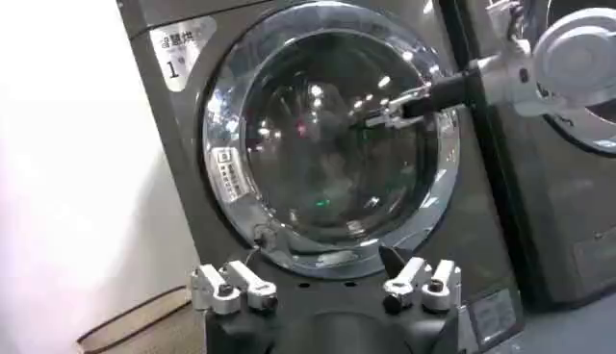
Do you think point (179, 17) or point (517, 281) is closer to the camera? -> point (179, 17)
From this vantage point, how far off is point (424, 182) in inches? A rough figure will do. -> 28
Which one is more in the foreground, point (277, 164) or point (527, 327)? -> point (277, 164)
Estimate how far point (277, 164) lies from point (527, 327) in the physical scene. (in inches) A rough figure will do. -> 29
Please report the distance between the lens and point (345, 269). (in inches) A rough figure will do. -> 25
